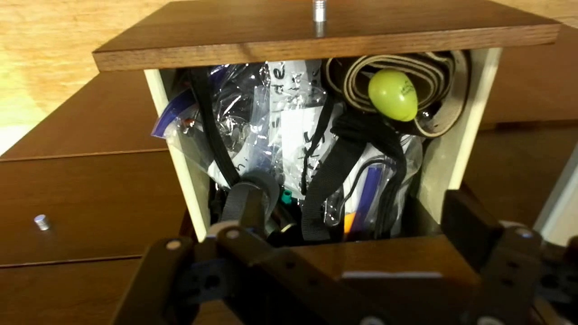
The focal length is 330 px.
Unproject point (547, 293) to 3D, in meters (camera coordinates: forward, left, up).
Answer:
(0.114, -0.088, -0.044)

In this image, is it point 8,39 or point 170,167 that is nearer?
point 170,167

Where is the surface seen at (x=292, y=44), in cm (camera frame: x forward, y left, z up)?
(22.6, -0.1, 8.2)

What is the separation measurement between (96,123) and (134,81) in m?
0.223

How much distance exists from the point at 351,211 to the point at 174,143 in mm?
195

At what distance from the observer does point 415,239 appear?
0.364m

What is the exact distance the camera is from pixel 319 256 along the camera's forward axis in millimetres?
353

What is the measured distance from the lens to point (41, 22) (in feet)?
3.640

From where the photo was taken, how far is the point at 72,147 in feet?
1.854

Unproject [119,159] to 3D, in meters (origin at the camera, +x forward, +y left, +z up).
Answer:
(0.531, 0.274, 0.008)

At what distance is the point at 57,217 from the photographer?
428 millimetres

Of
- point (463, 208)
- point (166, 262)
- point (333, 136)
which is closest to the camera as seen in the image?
point (166, 262)

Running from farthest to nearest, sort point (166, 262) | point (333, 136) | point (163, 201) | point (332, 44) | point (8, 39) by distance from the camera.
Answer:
point (8, 39), point (163, 201), point (333, 136), point (332, 44), point (166, 262)

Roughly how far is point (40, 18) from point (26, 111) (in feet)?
1.256

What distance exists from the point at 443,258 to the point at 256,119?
23.9cm

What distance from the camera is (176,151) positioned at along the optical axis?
12.19 inches

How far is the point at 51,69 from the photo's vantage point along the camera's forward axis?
119.6 centimetres

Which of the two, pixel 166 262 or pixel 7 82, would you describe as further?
pixel 7 82

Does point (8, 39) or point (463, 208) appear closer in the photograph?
point (463, 208)

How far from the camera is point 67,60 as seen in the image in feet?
3.872

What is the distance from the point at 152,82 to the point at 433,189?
1.014 ft

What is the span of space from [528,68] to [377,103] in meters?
0.675

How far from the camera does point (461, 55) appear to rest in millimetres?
293
